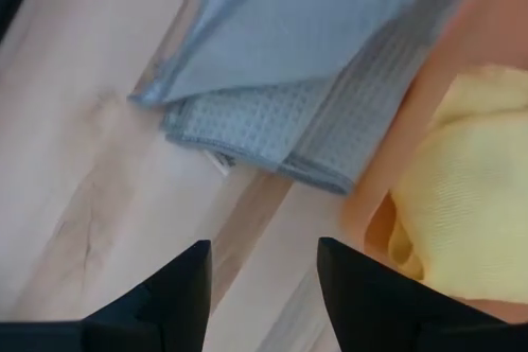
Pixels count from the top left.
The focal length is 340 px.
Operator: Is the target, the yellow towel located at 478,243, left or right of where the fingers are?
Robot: Right.
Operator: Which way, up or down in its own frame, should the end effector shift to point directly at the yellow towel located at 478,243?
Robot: Down.
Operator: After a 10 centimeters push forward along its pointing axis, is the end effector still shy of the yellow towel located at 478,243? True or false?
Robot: False.
